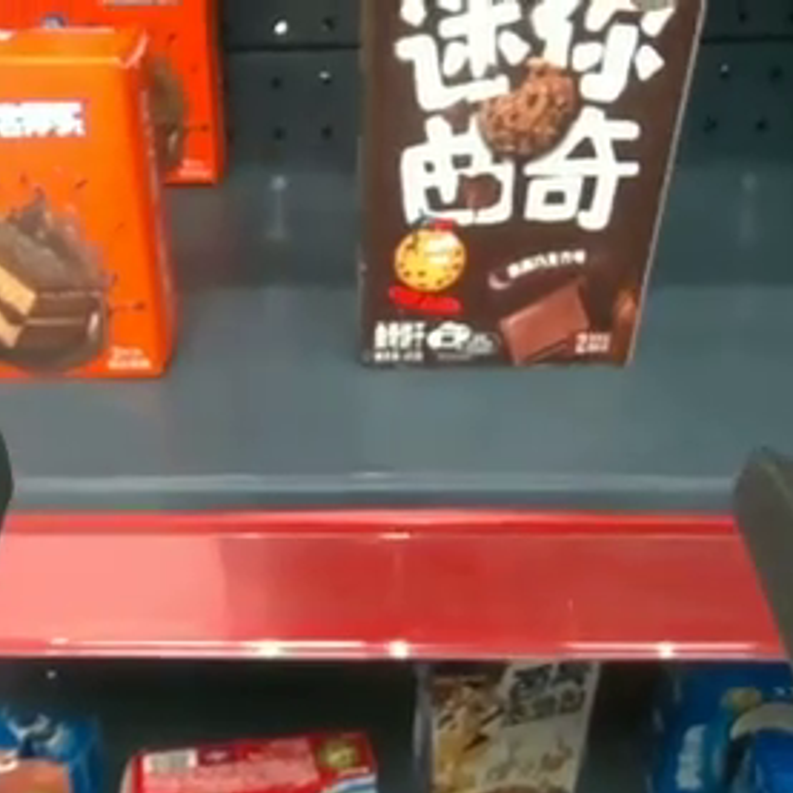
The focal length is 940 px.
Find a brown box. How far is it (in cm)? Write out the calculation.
Location: (522, 90)
Edges: (365, 183), (665, 183)
Size in the image = 665 - 365 = 300 px
Real size: about 8.9 cm
Depth = focal length * real size / size in the image = 940 * 8.9 / 300 = 27.9 cm
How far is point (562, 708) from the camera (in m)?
0.576
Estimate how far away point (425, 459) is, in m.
0.274
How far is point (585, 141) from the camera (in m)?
0.266
